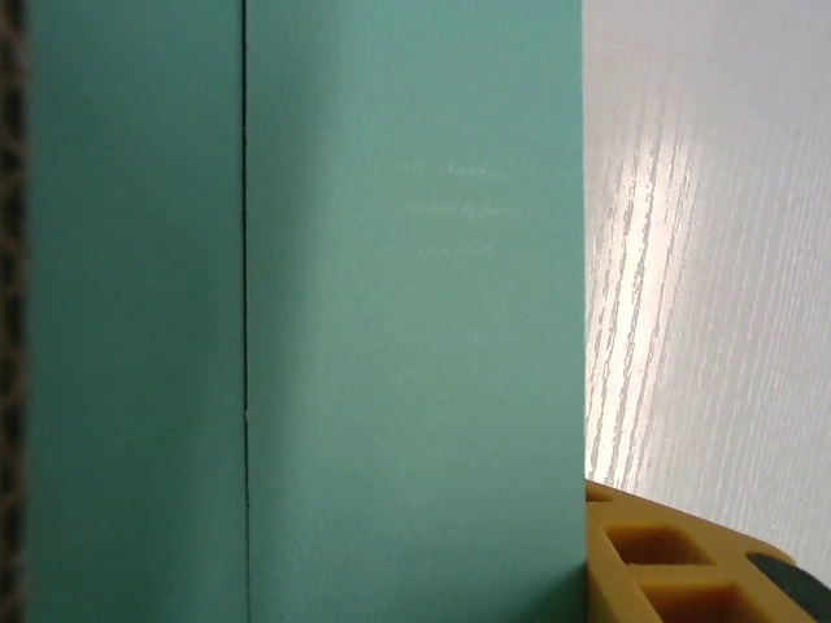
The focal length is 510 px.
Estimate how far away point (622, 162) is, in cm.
16.8
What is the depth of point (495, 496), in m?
0.061
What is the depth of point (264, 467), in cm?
5.6
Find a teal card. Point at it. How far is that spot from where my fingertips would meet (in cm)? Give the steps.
Where the fingertips would meet: pixel (421, 500), depth ≈ 9.3 cm
Teal card: pixel (413, 184), depth ≈ 5.9 cm
Ahead = object depth - fingertip depth = 5.9 - 9.3 = -3.4 cm
Right of the fingertips ≈ -0.2 cm
Down from the fingertips ≈ -4.9 cm
Distance = √(ahead² + right² + down²) = √((-3.4)² + (-0.2)² + (-4.9)²) = 6.0 cm
